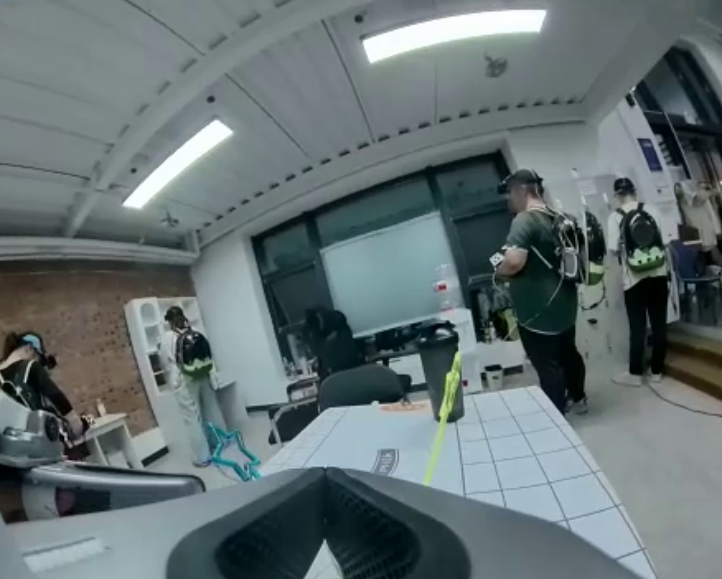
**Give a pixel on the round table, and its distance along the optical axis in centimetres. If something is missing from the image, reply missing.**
missing

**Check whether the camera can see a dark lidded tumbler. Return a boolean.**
True

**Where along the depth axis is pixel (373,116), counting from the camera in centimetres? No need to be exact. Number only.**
235

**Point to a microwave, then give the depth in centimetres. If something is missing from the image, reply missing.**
missing

